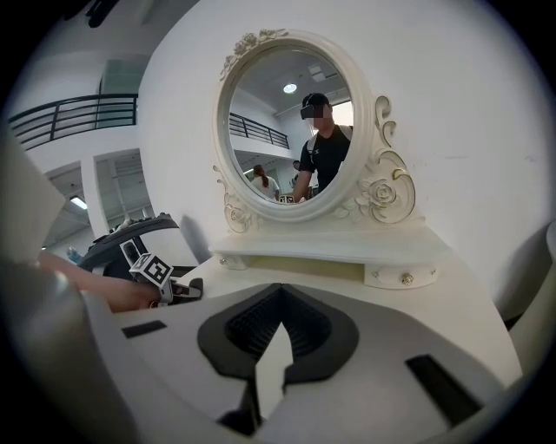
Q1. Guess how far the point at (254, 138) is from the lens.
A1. 398.6 centimetres

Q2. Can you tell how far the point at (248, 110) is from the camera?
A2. 359.0 centimetres

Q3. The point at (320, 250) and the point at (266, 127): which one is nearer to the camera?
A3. the point at (320, 250)

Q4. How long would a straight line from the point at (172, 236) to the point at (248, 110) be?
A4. 484.6 centimetres

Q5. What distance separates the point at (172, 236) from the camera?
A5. 62.8 centimetres

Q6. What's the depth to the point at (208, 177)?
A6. 58.0 centimetres

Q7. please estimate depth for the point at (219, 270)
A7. 49.4 centimetres

